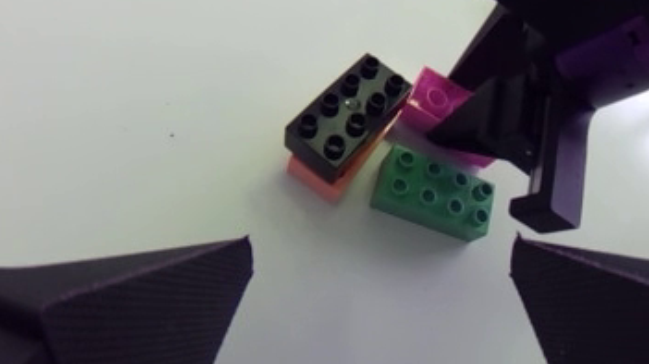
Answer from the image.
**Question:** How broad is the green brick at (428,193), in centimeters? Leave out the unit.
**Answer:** 3.6

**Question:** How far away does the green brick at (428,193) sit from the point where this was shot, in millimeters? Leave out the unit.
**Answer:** 218

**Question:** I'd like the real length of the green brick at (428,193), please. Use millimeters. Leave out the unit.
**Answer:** 64

